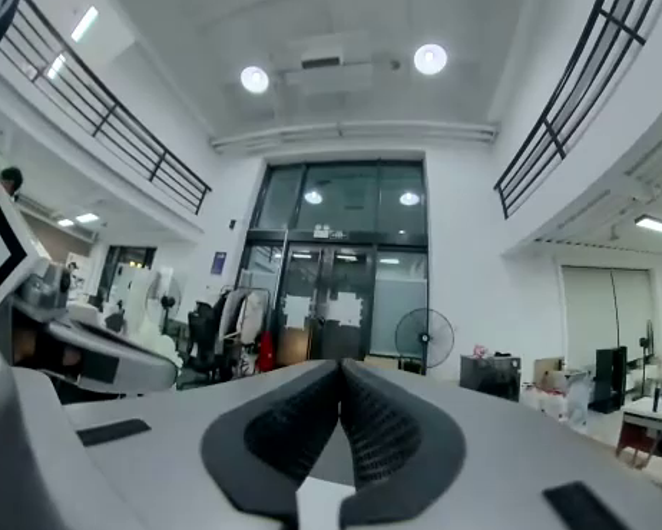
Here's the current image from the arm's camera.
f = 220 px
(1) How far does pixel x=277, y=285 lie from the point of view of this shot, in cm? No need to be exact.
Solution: roughly 428 centimetres
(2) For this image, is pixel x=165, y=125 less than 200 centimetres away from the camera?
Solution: nope
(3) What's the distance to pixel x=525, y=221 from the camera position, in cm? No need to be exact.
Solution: roughly 255 centimetres
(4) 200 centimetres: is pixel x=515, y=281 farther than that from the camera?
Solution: yep
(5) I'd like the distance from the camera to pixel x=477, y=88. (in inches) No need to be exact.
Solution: roughly 126 inches
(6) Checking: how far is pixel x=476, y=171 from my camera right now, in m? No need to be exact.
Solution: roughly 3.76 metres
